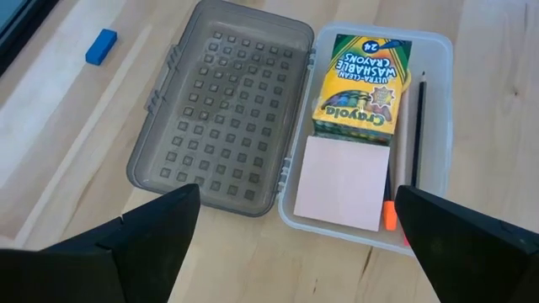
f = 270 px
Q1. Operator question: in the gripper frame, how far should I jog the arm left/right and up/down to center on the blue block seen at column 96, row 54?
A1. In the gripper's own frame, pointing the fingers straight at the blue block seen at column 96, row 54 calls for a shift of 9.2 in left and 2.3 in up.

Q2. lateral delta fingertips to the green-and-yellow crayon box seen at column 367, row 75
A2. Something like 3.1 in right.

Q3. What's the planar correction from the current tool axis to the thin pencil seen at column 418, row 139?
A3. It's 5.3 in right and 0.9 in down in the gripper's frame.

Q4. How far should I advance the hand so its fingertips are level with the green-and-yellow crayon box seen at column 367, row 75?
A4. Approx. 6.5 in.

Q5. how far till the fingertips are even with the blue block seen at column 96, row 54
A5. About 10.5 in.

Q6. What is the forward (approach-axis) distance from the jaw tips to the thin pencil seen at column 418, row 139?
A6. I'd say 6.3 in.

